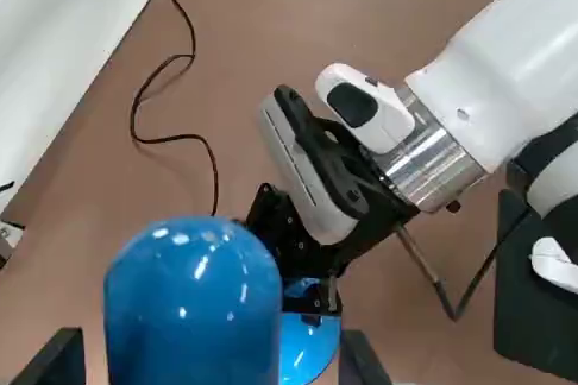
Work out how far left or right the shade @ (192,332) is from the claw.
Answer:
Left 3 mm
